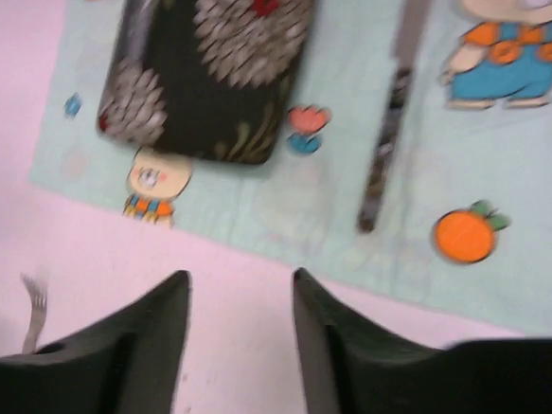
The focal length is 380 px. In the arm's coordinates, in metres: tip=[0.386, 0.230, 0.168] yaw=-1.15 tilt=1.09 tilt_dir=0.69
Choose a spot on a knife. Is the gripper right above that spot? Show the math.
Knife: pixel (415, 12)
Where the gripper would land: (334, 280)
Gap right in the picture ≈ 0.067 m
Gap up in the picture ≈ 0.180 m
Picture right, in the arm's axes = (cos(yaw), sin(yaw)) = (cos(-1.15), sin(-1.15)) = (0.408, -0.913)
Picture up, in the arm's axes = (-sin(yaw), cos(yaw)) = (0.913, 0.408)
Move = gap right × picture right + gap up × picture up = 0.067 × (0.408, -0.913) + 0.180 × (0.913, 0.408) = (0.192, 0.012) m
Target = tip + move = (0.386, 0.230) + (0.192, 0.012) = (0.578, 0.242) m
Length of the move = √(0.192² + 0.012²) = 0.192 m
Lined up (within 0.02 m)? 0.192 ≥ 0.02, so no
